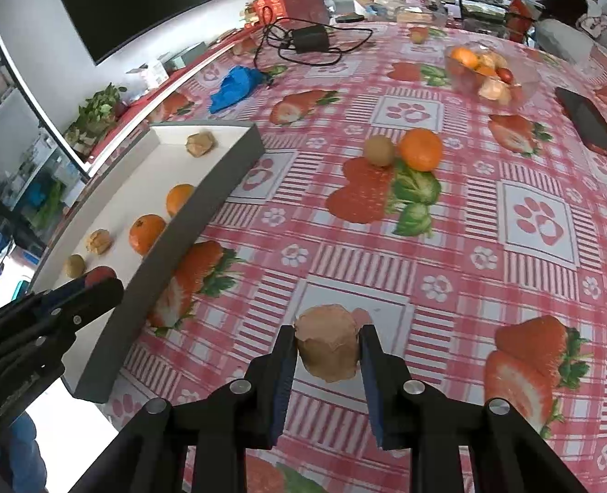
Q1. Next, the distance between the spot at <190, 260> and the spot at <562, 185>.
A: 23 inches
B: 13 inches
A1. B

Q2. depth of the spot at <479, 190> relative to the spot at <406, 391>, how much more
A: 3 inches
B: 5 inches
A2. B

Q3. does the camera sit more than 14 inches from the spot at <223, 234>
A: No
B: Yes
A3. A

Q4. Could you check which is nearer to the camera, the spot at <165, 190> or the spot at <190, 260>?
A: the spot at <190, 260>
B: the spot at <165, 190>
A4. A

Q5. In terms of distance from the camera, by what margin does the spot at <134, 70> exceed the spot at <562, 185>?
A: 160 inches
B: 87 inches
C: 47 inches
A5. C

